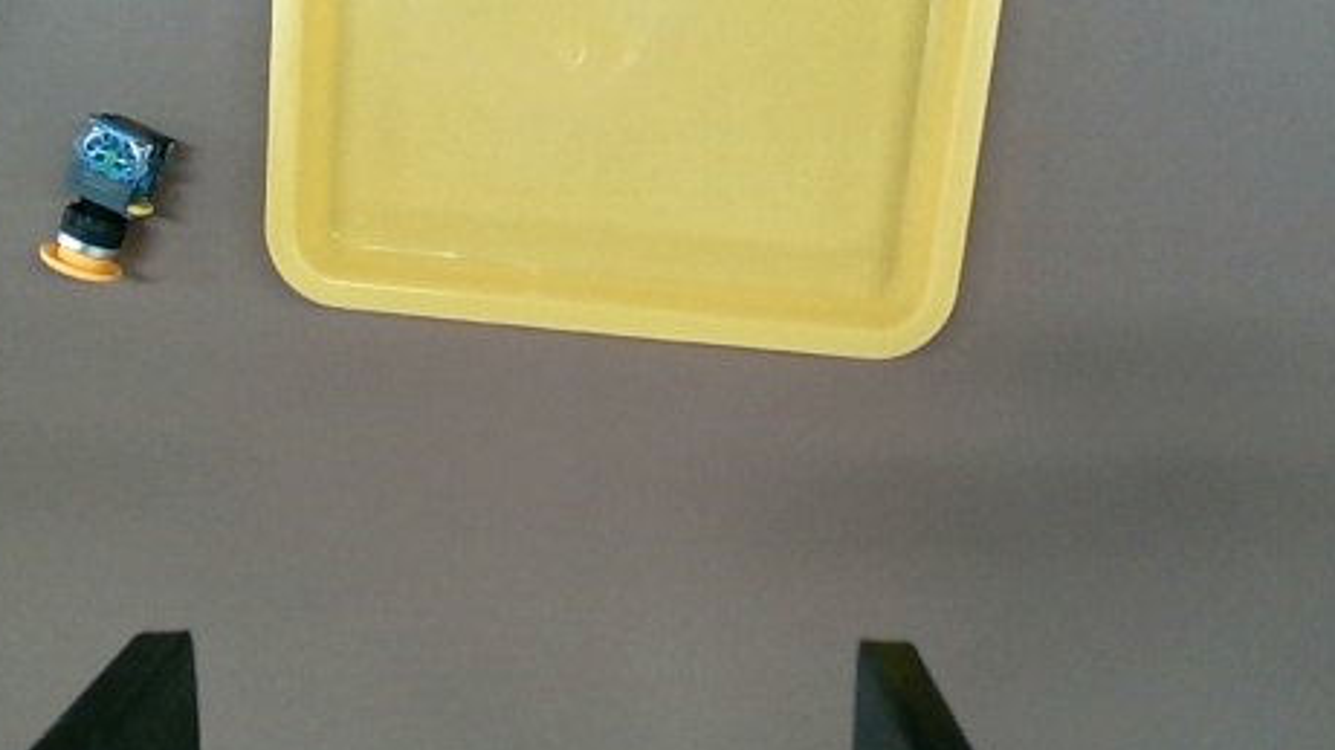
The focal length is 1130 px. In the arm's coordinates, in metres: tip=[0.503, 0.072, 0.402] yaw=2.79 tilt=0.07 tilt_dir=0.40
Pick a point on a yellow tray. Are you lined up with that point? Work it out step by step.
Yellow tray: at (635, 27)
Going straight down, the gripper lands at: (624, 243)
Offset right in the image ≈ 0.007 m
Offset up in the image ≈ 0.106 m
Image right, in the arm's axes = (cos(yaw), sin(yaw)) = (cos(2.79), sin(2.79)) = (-0.939, 0.344)
Image up, in the arm's axes = (-sin(yaw), cos(yaw)) = (-0.344, -0.939)
Move = offset right × image right + offset up × image up = 0.007 × (-0.939, 0.344) + 0.106 × (-0.344, -0.939) = (-0.043, -0.097) m
Goal = tip + move = (0.503, 0.072) + (-0.043, -0.097) = (0.460, -0.025) m
Length of the move = √((-0.043)² + (-0.097)²) = 0.106 m
Lined up (within 0.02 m)? 0.106 ≥ 0.02, so no
